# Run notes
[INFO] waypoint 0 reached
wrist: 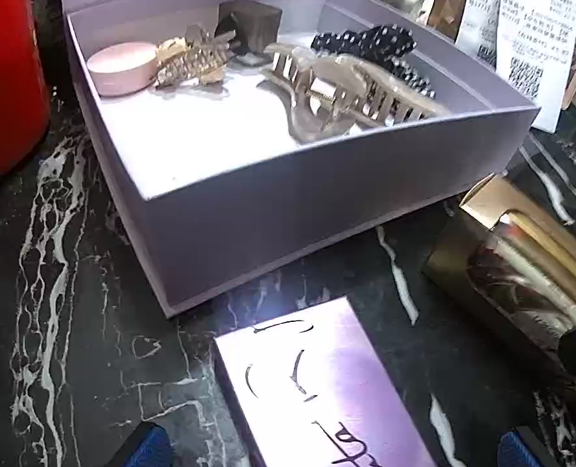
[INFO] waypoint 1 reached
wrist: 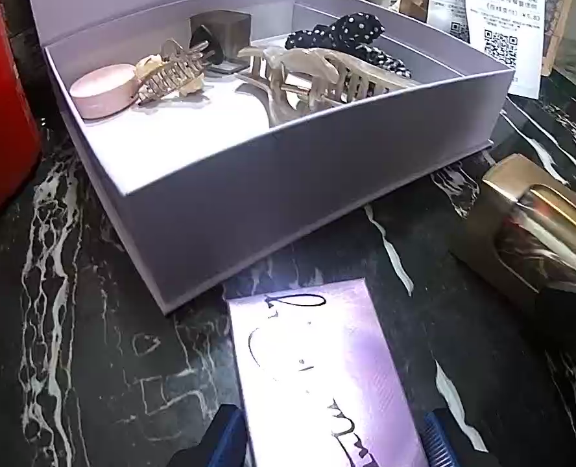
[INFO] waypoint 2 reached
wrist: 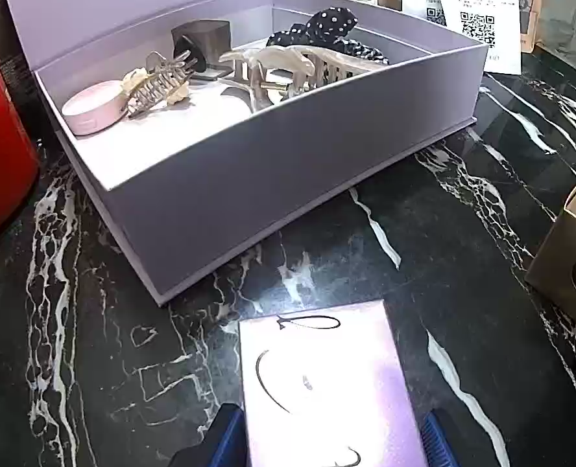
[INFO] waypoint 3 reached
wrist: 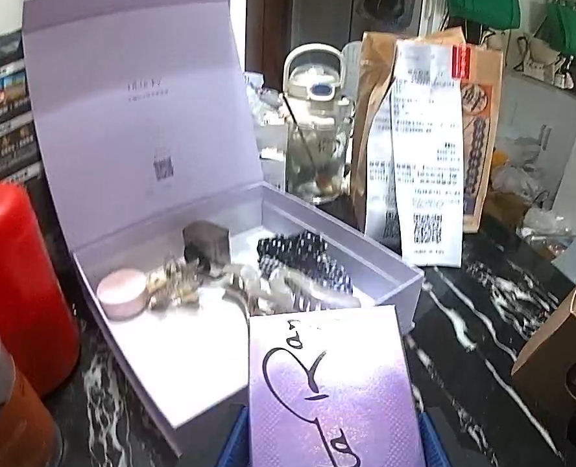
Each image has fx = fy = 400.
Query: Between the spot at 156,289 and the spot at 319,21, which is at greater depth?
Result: The spot at 319,21
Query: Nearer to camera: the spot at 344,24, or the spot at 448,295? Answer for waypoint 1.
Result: The spot at 448,295
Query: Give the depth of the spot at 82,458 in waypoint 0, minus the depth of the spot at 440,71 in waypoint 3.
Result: -0.275 m
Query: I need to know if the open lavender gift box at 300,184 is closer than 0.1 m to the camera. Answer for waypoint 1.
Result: No
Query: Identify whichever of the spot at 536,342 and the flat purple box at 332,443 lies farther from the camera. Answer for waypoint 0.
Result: The spot at 536,342
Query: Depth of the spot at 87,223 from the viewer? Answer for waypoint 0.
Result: 0.170 m
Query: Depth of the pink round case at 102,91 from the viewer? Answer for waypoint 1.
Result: 0.231 m
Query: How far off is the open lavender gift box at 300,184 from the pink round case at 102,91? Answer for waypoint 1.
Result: 0.169 m
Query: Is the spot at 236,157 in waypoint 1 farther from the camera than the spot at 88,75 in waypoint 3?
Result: No
